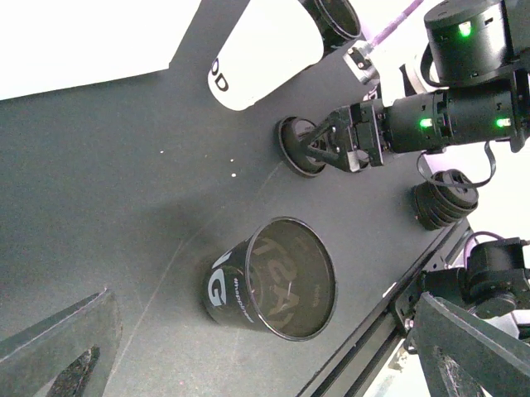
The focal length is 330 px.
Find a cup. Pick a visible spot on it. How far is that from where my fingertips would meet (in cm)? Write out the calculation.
Where the fingertips would meet: pixel (268, 313), depth ≈ 9.6 cm
Cup: pixel (273, 284), depth ≈ 30.3 cm
Ahead = object depth − fingertip depth = 30.3 − 9.6 = 20.7 cm
Right of the fingertips ≈ 0.6 cm
Down from the fingertips ≈ 4.5 cm
Straight-line distance = √(ahead² + right² + down²) = √(20.7² + 0.6² + 4.5²) = 21.2 cm
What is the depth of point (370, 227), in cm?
48.1
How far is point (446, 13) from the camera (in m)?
0.246
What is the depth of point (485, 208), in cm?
69.3
